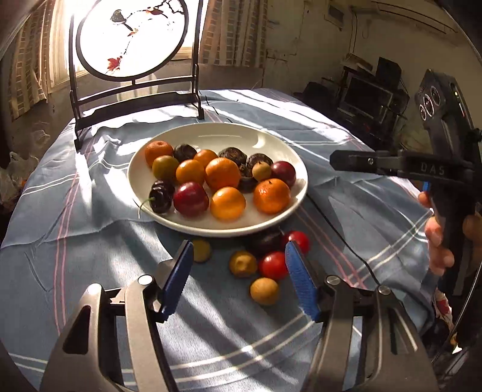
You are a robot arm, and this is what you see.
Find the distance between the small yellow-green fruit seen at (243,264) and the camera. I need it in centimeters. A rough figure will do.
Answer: Approx. 16 centimeters.
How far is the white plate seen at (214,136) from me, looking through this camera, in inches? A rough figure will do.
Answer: Approx. 13 inches.
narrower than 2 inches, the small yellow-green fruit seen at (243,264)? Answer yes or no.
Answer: Yes.
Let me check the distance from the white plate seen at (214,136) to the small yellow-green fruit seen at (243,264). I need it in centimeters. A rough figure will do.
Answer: Approx. 26 centimeters.
